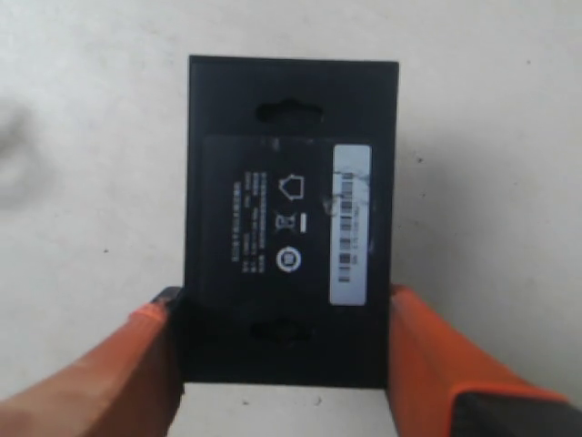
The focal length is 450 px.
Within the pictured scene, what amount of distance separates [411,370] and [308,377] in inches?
1.03

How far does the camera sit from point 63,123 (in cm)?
17.7

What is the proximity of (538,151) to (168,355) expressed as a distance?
0.150 metres

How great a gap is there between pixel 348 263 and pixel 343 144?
29 mm

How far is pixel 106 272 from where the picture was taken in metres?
0.181

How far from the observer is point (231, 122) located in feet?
0.358

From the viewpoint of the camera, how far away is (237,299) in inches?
4.38

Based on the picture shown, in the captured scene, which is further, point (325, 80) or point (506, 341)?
point (506, 341)

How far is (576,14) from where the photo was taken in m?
0.168

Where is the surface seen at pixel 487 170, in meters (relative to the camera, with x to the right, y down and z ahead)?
(0.076, -0.011, 0.173)

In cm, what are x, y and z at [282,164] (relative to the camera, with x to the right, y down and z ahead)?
(-0.2, -0.9, 10.9)

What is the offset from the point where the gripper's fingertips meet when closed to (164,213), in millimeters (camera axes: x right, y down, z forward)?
(-49, -26, 58)

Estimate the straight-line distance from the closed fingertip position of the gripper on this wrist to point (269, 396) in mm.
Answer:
79

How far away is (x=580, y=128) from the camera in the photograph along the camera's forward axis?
6.72 inches

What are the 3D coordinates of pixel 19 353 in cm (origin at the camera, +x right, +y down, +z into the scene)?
(-11.0, 6.3, 18.5)

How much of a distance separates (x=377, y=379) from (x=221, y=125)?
0.242 feet

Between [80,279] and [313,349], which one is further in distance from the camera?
[80,279]

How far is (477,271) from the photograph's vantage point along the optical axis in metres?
0.176

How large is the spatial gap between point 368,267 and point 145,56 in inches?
4.80

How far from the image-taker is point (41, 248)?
0.595 feet

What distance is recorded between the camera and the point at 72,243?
181 mm

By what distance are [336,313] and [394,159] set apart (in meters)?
0.041

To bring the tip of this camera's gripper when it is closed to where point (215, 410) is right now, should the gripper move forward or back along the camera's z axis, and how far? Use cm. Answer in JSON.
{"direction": "forward", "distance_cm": 6.3}

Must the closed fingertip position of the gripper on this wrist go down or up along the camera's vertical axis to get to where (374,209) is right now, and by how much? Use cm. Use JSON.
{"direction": "up", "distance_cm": 2.9}

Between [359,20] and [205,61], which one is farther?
[359,20]
